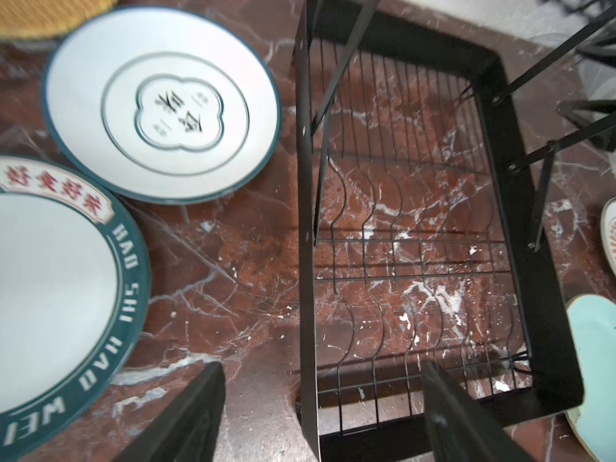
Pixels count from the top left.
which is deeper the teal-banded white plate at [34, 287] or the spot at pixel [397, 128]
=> spot at pixel [397, 128]
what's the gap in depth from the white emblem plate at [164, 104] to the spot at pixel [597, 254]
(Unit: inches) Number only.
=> 5.4
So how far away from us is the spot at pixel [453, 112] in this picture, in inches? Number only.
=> 15.3
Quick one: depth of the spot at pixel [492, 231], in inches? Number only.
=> 14.0
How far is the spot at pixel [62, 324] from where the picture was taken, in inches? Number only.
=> 8.3
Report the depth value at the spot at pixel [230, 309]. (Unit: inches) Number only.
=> 9.7
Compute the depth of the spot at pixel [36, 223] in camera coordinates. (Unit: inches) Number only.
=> 8.6
